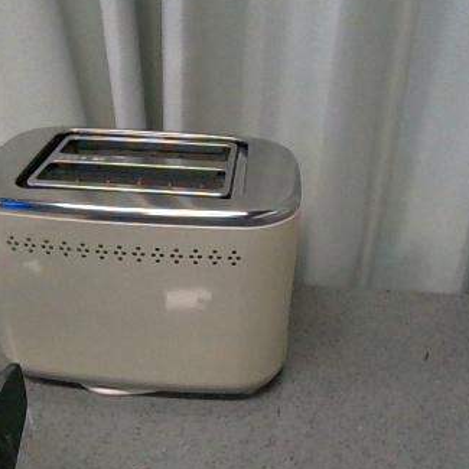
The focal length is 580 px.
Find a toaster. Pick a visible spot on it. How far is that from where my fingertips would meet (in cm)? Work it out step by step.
Where the fingertips would meet: at (247, 380), depth ≈ 10.0 cm
Toaster: at (137, 260), depth ≈ 40.8 cm
Forward = object depth − fingertip depth = 40.8 − 10.0 = 30.8 cm
Right of the fingertips ≈ -5.4 cm
Down from the fingertips ≈ -1.6 cm
Distance = √(forward² + right² + down²) = √(30.8² + (-5.4)² + (-1.6)²) = 31.3 cm
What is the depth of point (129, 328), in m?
0.440
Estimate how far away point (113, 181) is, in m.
0.427
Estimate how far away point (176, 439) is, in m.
0.446
